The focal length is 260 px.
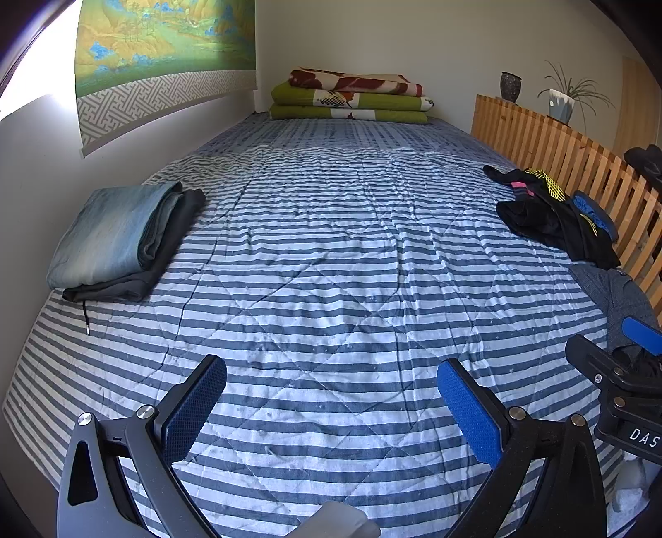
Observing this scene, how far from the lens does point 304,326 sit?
260mm

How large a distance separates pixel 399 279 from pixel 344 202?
0.665ft

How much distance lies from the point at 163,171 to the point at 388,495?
943mm

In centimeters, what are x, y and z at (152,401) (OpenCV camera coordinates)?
(-18.2, 12.0, 18.7)

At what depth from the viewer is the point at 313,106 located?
113.5cm

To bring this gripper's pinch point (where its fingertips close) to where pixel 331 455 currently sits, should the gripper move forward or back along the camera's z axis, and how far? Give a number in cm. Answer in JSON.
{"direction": "forward", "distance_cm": 3.9}

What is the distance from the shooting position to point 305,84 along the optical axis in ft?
3.38

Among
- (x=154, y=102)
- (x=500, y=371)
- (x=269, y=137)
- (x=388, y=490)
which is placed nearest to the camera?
(x=388, y=490)

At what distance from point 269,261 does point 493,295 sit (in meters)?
0.30

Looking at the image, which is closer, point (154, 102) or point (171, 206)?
point (171, 206)

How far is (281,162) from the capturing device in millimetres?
602

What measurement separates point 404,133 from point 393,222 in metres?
0.81

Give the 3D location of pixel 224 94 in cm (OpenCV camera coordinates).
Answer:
(-54.0, -93.9, 92.6)

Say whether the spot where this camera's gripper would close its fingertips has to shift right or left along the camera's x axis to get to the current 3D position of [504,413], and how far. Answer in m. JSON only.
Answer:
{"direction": "right", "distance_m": 0.058}

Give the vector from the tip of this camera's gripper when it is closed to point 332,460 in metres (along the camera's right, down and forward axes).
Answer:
(0.000, 0.108, 0.036)

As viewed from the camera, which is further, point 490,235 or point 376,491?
point 490,235

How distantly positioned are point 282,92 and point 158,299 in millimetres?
1307

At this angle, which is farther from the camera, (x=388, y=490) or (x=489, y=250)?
(x=489, y=250)

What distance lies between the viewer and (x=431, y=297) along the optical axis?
0.937 ft

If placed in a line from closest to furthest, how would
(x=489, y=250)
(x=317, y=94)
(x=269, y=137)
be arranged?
1. (x=489, y=250)
2. (x=269, y=137)
3. (x=317, y=94)

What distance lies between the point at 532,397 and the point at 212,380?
0.29 m

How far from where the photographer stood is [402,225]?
14.92 inches

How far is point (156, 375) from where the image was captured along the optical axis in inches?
8.21

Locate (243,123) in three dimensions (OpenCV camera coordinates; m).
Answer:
(-0.523, -0.937, 1.214)

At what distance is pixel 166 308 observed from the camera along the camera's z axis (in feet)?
0.89

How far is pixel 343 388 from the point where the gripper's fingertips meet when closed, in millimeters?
103

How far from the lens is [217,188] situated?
20.05 inches
